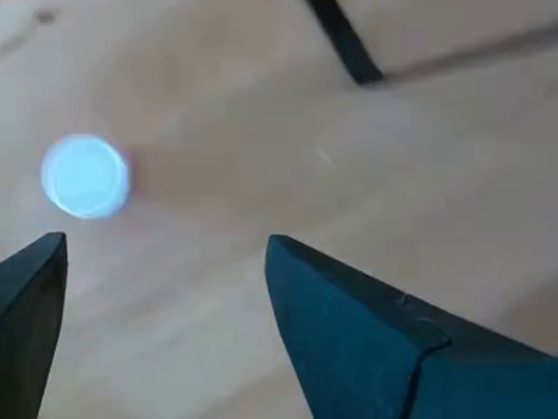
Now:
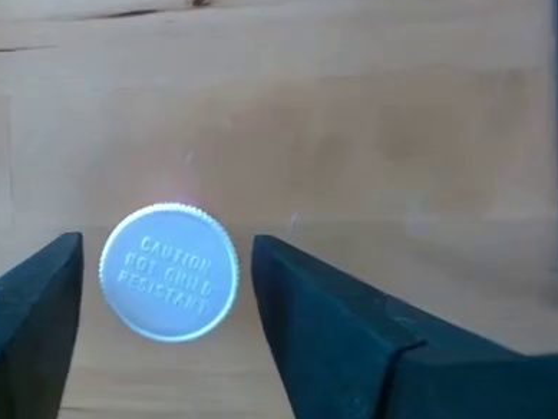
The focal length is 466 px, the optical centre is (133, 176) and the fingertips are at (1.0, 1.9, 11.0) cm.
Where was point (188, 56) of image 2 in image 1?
[58, 56]
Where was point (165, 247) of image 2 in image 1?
[79, 168]
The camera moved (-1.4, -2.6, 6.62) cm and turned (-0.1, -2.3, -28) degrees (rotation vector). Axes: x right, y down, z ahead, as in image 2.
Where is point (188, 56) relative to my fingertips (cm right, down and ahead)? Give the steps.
Match in image 1: (58, 56)
Lens distortion: small
With the camera's turn undone = (58, 56) rotated by (0.1, 2.3, 28) degrees = (141, 39)
Parallax in x = 141 - 188 = -47 px
Pixels from centre = 141 - 133 = 8 px
Depth = (focal length · move right - pixels from centre · move ahead) / parallax = (466 · (-1.4) - 8 · 6.62) / (-47) = (-652.4 - 52.96) / (-47) = -705.36 / (-47) = 15.0 cm
Right of the camera = (x - centre x) · depth / focal length = (188 - 133) · 15.0 / 466 = 1.8 cm
Down from the camera = (y - centre y) · depth / focal length = (56 - 176) · 15.0 / 466 = -3.9 cm
From the fingertips = (right, down, depth) - fingertips = (1.8, -3.9, 15.0) - (1.0, 1.9, 11.0) = (0.8, -5.8, 4.0) cm
Between the fingers? no
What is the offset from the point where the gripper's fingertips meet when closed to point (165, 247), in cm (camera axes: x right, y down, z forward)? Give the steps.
Match in image 1: (79, 168)
Lens distortion: small
With the camera's turn undone = (79, 168) rotated by (0.1, 2.3, 28) degrees = (107, 147)
Parallax in y = 147 - 247 = -100 px
Pixels from centre = 147 - 176 = -29 px
Depth = (focal length · move down - pixels from centre · move ahead) / parallax = (466 · (-2.6) - (-29) · 6.62) / (-100) = (-1211.6 - (-191.98)) / (-100) = -1019.62 / (-100) = 10.2 cm
Right of the camera = (x - centre x) · depth / focal length = (165 - 133) · 10.2 / 466 = 0.7 cm
Down from the camera = (y - centre y) · depth / focal length = (247 - 176) · 10.2 / 466 = 1.6 cm
From the fingertips = (right, down, depth) - fingertips = (0.7, 1.6, 10.2) - (1.0, 1.9, 11.0) = (-0.3, -0.3, -0.8) cm
Between the fingers? yes
